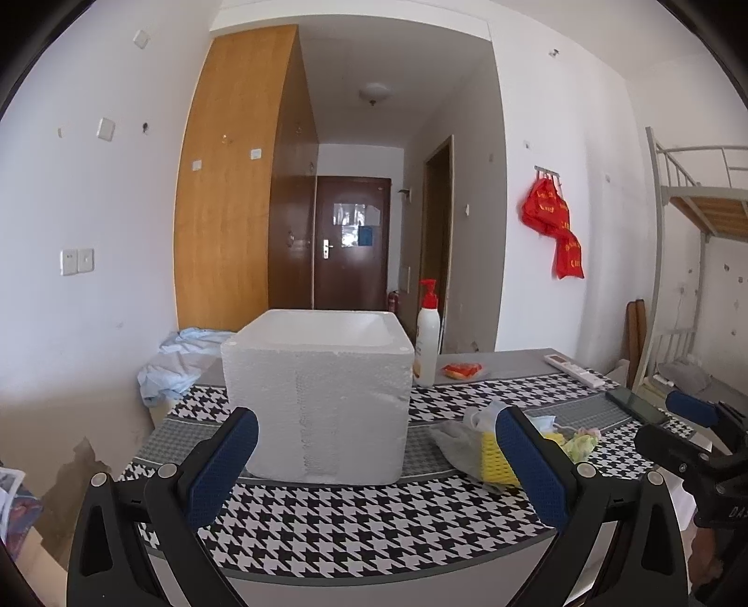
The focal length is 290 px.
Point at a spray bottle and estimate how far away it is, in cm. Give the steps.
Pixel: (429, 323)
Endpoints: (423, 385), (432, 279)
Apparent size = √((432 − 423)² + (385 − 279)²) = 106 px
Physical size ≈ 19.9 cm
Depth = focal length × physical size ÷ apparent size = 290 × 19.9 ÷ 106 = 54.4 cm
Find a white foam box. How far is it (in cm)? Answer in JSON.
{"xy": [326, 380], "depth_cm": 24.7}
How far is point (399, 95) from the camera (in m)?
2.12
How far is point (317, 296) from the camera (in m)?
3.98
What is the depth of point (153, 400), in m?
0.95
